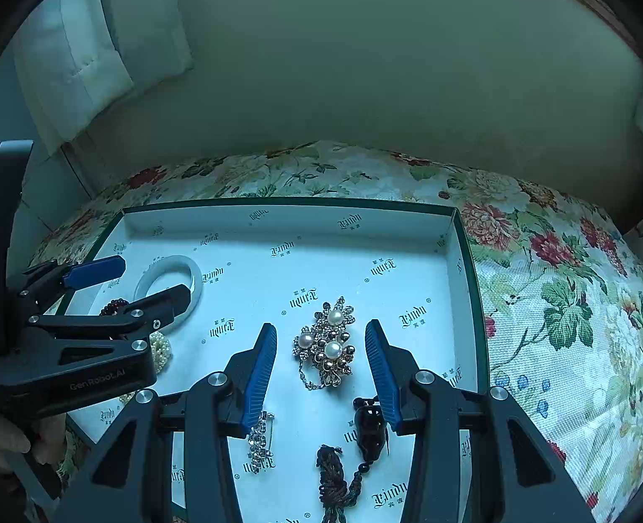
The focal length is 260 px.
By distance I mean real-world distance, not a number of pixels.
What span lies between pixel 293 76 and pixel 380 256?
30.2 centimetres

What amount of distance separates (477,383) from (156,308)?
171 millimetres

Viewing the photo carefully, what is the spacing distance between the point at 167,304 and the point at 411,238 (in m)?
0.17

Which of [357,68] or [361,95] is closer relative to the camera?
[357,68]

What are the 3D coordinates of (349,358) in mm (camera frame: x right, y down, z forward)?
(14, 49, 125)

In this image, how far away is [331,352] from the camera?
126mm

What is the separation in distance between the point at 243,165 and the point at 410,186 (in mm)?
227

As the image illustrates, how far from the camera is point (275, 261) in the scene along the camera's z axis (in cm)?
19.3

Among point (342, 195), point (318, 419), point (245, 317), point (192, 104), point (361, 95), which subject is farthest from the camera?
point (192, 104)

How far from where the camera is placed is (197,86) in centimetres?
31.8

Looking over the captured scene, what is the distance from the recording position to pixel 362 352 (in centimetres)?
14.3

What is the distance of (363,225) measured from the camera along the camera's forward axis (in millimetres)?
187

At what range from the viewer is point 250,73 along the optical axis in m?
0.30

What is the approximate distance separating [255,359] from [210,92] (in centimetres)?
42.5

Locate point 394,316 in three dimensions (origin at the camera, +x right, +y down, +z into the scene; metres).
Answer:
(0.046, 0.035, 0.155)

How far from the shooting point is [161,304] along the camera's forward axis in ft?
0.40

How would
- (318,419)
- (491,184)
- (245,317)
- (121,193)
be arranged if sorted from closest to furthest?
(318,419) < (245,317) < (491,184) < (121,193)

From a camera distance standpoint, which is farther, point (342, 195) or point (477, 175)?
point (477, 175)

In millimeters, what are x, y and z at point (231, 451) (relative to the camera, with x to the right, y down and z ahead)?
(-51, 108, 110)

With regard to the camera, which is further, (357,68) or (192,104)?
(192,104)

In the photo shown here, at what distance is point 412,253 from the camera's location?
18.4cm

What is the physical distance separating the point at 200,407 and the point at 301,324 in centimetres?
10.1

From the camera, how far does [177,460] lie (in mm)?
103
